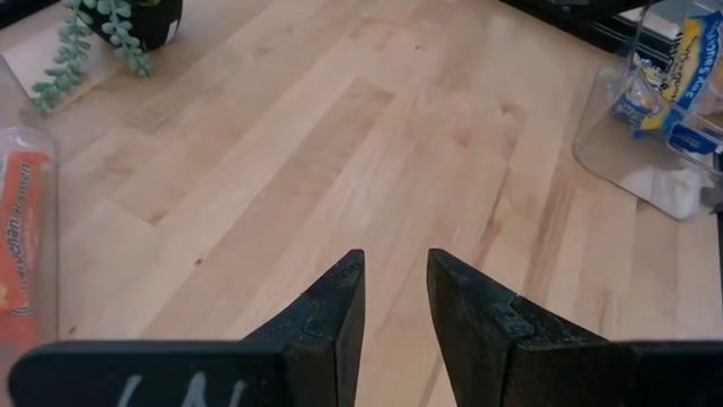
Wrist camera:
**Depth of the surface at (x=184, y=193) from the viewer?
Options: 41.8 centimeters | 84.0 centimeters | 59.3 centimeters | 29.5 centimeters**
29.5 centimeters

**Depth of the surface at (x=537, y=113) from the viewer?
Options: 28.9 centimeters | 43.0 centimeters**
43.0 centimeters

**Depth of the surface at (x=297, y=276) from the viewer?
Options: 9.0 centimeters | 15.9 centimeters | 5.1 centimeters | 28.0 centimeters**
28.0 centimeters

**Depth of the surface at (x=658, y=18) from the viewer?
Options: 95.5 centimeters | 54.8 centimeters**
54.8 centimeters

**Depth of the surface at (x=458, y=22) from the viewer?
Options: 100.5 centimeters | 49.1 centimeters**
49.1 centimeters

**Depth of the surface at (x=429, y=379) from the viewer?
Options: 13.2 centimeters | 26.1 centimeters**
26.1 centimeters

